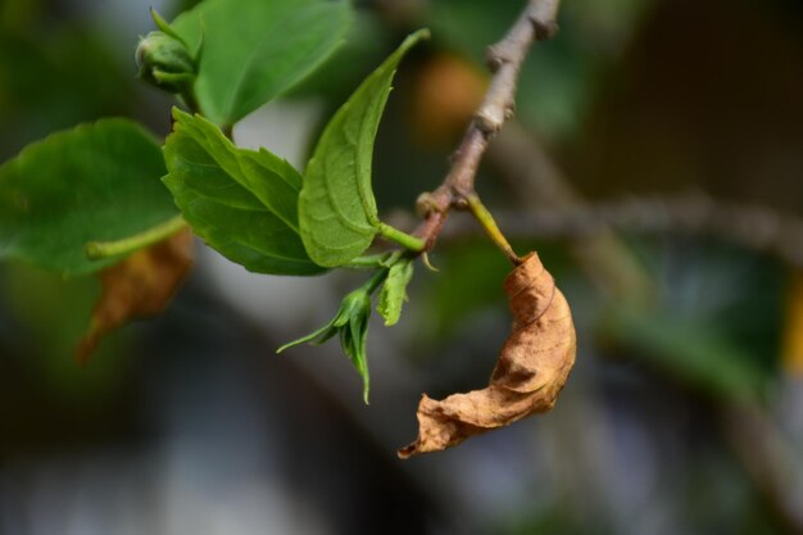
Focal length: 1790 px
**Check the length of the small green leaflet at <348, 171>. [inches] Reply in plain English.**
around 2 inches

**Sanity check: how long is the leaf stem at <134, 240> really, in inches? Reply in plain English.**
Roughly 1 inch at its longest.

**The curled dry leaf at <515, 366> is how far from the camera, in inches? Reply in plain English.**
The camera is 13 inches from the curled dry leaf at <515, 366>.

